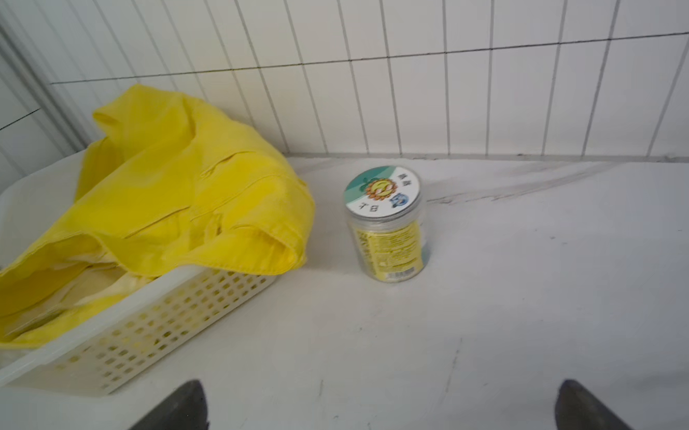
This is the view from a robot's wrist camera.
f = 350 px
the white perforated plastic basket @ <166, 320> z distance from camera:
33.4 centimetres
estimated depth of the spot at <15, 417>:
36.5 centimetres
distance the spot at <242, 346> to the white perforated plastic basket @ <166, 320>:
7.1 centimetres
